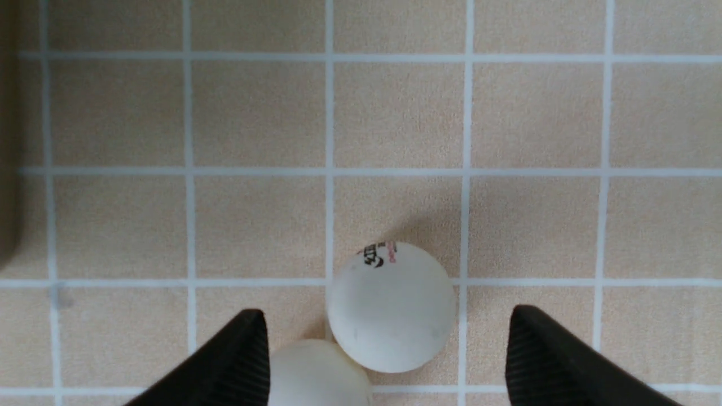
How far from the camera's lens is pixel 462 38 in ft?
0.58

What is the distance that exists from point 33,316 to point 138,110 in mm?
81

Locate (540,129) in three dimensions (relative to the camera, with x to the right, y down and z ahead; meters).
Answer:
(0.059, -0.029, 0.180)

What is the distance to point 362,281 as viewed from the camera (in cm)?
14.9

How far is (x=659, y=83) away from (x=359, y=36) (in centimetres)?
10.6

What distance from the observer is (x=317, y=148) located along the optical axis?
17.8 centimetres

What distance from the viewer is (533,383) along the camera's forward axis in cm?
10.2

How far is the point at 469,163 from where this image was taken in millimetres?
180

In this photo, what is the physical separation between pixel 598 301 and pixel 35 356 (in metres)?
0.20

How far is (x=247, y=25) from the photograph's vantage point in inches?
6.84

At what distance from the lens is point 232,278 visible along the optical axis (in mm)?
181

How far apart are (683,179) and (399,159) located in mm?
102

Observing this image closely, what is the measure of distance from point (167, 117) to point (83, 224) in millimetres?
47

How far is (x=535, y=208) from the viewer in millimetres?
182

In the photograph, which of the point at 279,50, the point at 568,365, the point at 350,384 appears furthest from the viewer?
the point at 279,50

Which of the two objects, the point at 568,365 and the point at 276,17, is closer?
the point at 568,365

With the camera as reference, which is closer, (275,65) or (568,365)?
(568,365)

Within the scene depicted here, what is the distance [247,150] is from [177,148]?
2.4 centimetres

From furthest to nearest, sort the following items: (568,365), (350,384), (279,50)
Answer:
(279,50) > (350,384) > (568,365)

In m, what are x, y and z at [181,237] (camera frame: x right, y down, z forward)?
(-0.066, 0.009, 0.179)

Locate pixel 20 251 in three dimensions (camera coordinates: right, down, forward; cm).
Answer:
(-12.1, 1.3, 17.7)

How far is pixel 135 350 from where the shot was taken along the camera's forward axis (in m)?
0.18
